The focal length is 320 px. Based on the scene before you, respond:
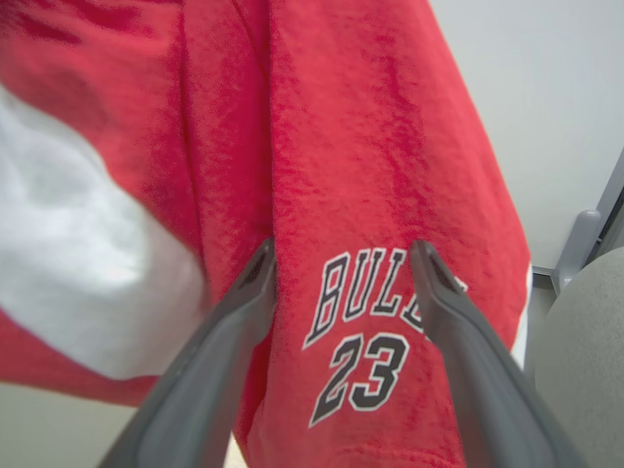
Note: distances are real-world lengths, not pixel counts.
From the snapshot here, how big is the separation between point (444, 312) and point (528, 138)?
1.995 ft

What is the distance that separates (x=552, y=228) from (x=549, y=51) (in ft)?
1.117

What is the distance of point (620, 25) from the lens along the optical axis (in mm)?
389

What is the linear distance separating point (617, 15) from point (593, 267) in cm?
37.0

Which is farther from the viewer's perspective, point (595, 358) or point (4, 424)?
point (4, 424)

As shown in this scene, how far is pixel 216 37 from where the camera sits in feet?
0.352

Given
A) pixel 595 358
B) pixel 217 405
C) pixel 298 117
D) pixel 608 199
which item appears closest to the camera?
pixel 217 405

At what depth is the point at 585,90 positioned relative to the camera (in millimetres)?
451

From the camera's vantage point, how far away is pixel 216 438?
0.065 m

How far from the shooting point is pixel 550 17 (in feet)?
1.384

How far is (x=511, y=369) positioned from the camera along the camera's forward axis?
59 millimetres

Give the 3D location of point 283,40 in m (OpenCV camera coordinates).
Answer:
(-0.009, -0.060, 0.099)

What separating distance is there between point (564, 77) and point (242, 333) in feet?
2.065

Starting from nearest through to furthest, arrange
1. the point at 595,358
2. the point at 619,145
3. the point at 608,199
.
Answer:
1. the point at 595,358
2. the point at 619,145
3. the point at 608,199

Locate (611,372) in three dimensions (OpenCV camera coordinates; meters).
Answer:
(0.276, 0.129, 0.255)

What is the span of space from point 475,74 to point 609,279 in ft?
1.252

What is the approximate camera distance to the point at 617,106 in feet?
1.451

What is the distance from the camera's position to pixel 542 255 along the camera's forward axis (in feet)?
2.104

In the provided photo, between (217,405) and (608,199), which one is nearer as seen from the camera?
(217,405)

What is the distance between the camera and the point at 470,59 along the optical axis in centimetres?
49.9

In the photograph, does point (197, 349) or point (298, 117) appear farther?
point (298, 117)

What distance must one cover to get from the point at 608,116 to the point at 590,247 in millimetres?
272

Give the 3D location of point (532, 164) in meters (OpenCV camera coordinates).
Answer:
(0.412, -0.132, 0.547)
